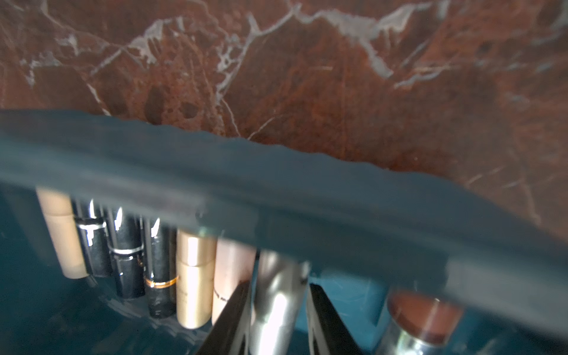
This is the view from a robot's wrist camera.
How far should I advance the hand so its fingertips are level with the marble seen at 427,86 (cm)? 1.0 cm.
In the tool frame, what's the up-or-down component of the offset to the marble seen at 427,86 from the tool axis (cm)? Up by 8.4 cm.
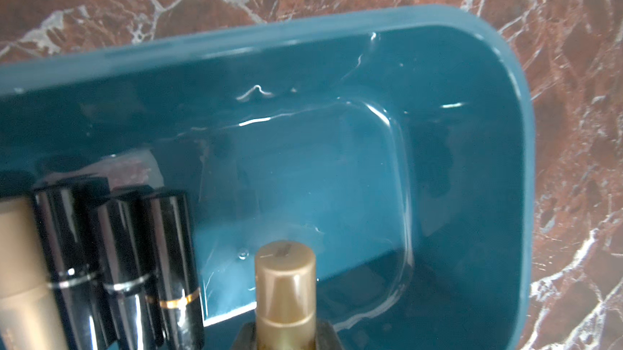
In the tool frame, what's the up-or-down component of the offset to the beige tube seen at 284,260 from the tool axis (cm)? Up by 3.9 cm.
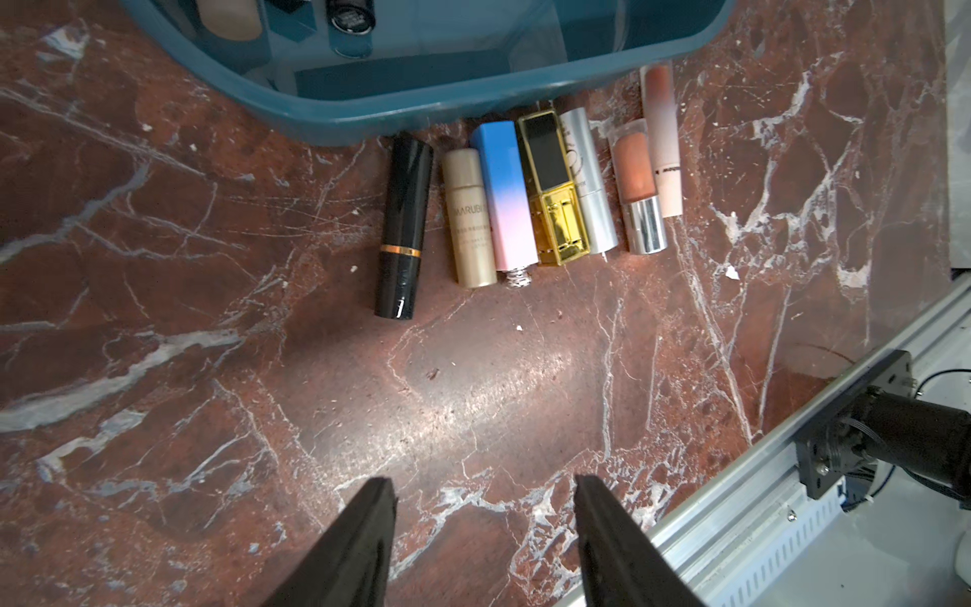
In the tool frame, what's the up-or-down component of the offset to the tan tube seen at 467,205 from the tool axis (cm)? Up by 5.1 cm.
